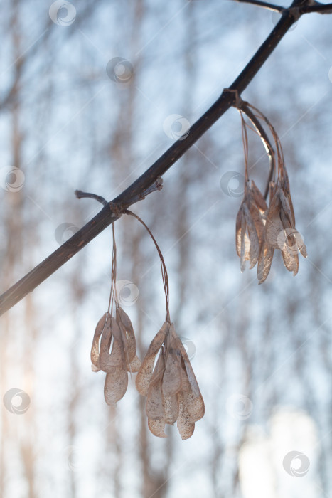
How far back from the lens is the curved stem located at column 264, row 142? -> 32.3 centimetres
The curved stem located at column 264, row 142 and the brown seed cluster located at column 262, row 216: distance? -> 3.1 centimetres
Based on this photo, what's the distance between the spot at column 153, row 401 and the spot at column 274, row 230? -> 8.5 centimetres
From the spot at column 169, row 401, how far is the spot at column 274, row 235? -> 7.9 centimetres
